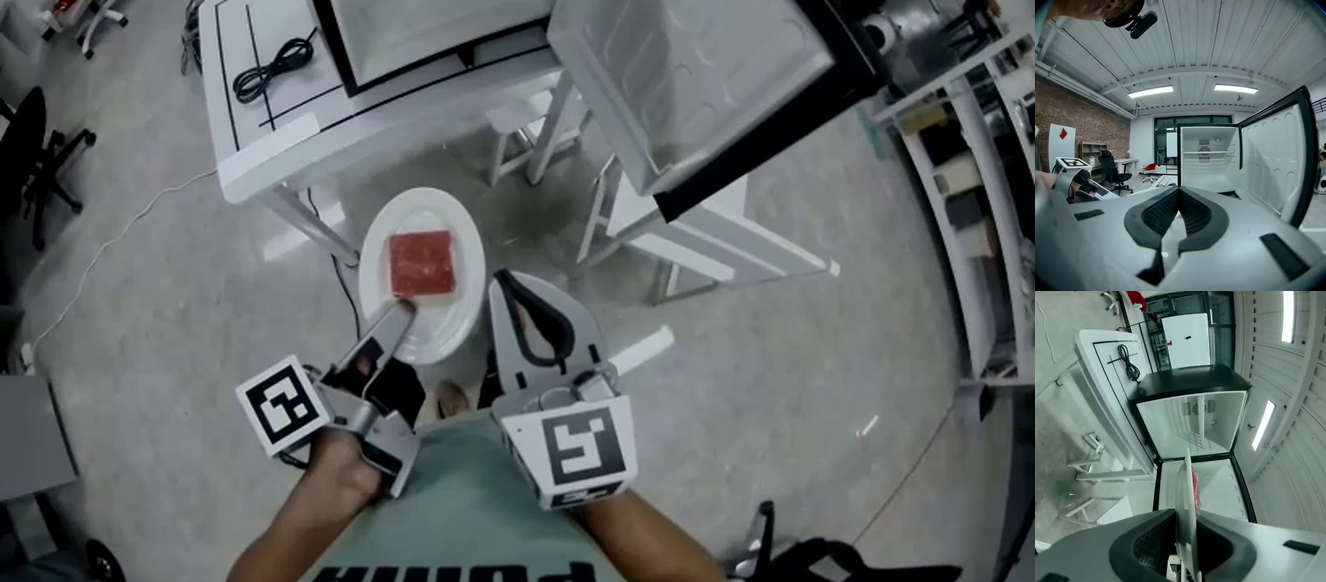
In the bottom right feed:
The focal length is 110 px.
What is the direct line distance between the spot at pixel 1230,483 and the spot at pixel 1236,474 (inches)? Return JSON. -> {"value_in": 2.4}
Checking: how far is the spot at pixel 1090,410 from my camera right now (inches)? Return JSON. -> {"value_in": 18.6}
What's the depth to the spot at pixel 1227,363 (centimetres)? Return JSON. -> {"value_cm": 304.5}
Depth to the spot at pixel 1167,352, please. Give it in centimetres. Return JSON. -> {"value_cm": 259.5}
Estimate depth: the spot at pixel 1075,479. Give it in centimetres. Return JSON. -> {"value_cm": 75.3}
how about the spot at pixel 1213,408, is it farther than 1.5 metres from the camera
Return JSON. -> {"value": false}
